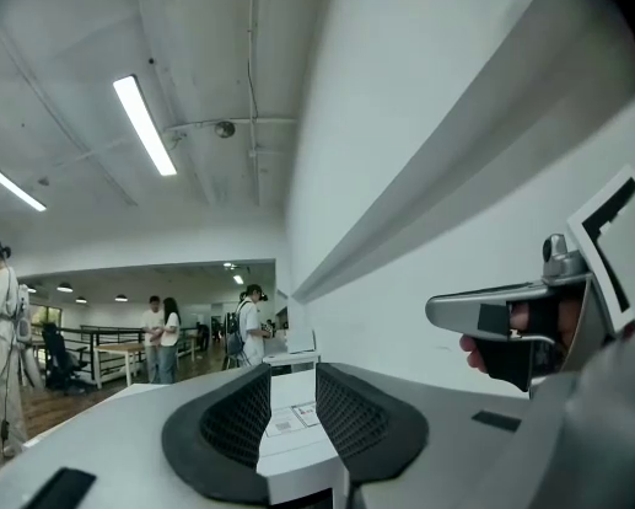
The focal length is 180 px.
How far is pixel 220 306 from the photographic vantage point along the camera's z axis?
4366 millimetres

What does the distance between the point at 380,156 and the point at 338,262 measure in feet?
2.575

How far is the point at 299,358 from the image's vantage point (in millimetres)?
1727

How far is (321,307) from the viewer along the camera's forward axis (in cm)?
177.7

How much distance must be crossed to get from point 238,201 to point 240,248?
35.82 inches

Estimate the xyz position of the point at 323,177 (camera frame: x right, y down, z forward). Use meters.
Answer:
(0.043, -0.470, 1.111)

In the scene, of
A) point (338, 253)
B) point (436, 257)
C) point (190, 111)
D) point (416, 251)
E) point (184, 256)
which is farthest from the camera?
point (184, 256)

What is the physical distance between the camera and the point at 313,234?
137.2 cm

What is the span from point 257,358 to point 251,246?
1766 millimetres

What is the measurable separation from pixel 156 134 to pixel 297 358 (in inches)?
102.98

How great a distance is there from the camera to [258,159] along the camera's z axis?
2.174 m

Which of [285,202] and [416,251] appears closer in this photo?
[416,251]

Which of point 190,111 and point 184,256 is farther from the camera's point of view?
point 184,256

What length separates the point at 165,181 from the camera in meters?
2.316

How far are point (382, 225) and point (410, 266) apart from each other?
0.222 meters

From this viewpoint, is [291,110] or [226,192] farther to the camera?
[226,192]

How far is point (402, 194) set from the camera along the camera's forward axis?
0.596 meters

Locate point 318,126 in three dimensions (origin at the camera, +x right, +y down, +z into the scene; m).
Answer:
(0.027, -0.858, 1.131)

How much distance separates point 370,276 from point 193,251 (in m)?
2.754

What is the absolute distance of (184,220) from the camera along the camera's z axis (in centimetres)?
268.1

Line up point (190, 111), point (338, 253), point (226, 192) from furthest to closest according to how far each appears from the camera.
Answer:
point (226, 192), point (190, 111), point (338, 253)

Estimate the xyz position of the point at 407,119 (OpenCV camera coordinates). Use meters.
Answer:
(0.246, -0.360, 0.430)

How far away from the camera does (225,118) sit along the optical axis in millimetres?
1713
